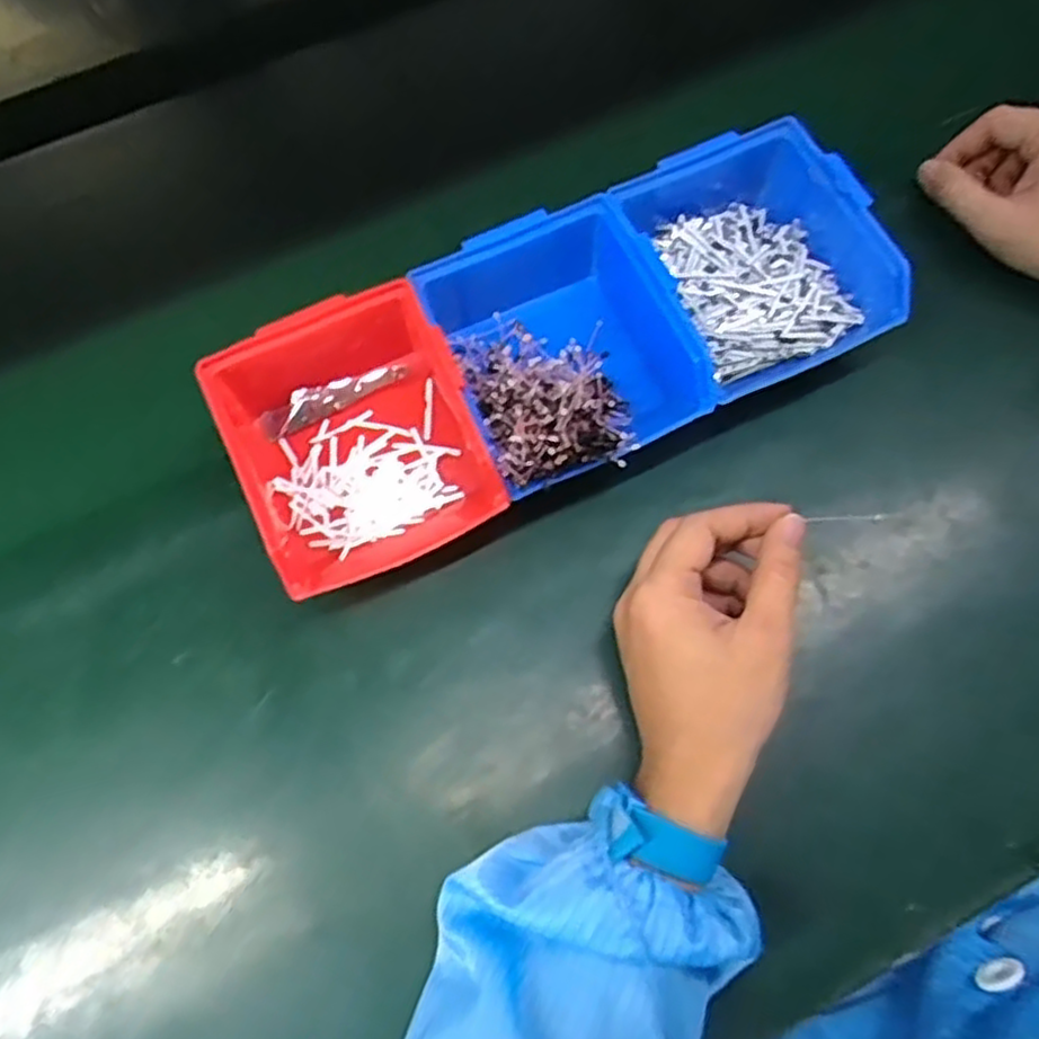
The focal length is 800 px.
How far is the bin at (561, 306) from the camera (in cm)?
44.4
